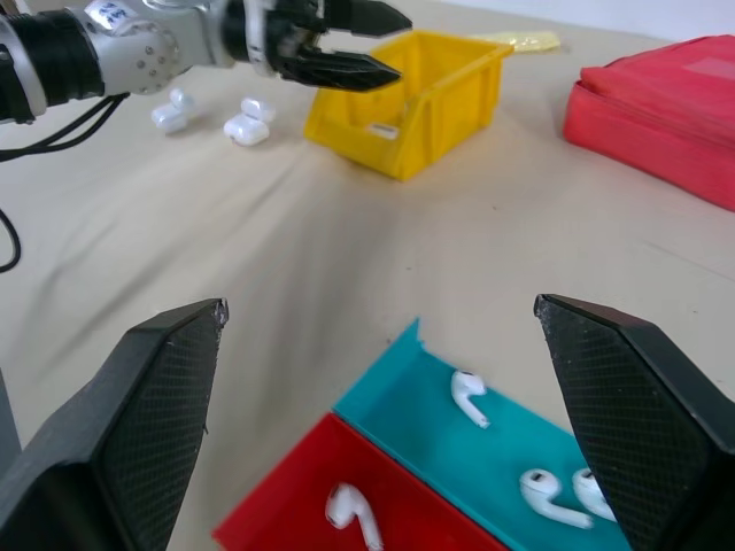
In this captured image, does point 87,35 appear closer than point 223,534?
No

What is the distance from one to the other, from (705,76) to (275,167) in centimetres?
38.7

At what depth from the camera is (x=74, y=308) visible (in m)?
0.333

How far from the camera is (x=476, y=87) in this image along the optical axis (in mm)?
424

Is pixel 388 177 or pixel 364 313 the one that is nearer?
pixel 364 313

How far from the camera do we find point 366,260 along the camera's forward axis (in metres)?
0.339

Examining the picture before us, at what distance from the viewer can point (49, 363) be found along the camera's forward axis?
0.298 metres

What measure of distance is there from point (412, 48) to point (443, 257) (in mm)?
271

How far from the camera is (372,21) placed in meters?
0.354

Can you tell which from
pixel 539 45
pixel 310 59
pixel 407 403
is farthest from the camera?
pixel 539 45

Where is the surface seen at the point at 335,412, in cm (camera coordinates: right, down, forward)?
(-1.2, 6.5, 21.3)

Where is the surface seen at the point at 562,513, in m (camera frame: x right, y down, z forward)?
(0.087, 0.104, 0.195)

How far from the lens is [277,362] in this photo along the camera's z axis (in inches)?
11.01

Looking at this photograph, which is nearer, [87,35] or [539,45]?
[87,35]

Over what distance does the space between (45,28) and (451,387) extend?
324 mm

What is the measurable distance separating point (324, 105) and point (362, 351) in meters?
0.262

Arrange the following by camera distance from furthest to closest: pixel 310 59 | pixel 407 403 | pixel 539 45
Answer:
pixel 539 45 > pixel 310 59 > pixel 407 403

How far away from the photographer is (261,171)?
0.442m

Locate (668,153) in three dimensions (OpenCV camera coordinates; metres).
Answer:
(0.254, -0.101, 0.372)

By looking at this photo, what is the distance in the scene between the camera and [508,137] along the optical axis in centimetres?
45.9

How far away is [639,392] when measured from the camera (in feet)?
0.220

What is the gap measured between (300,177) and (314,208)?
53 millimetres

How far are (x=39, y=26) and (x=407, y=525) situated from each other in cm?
34.8
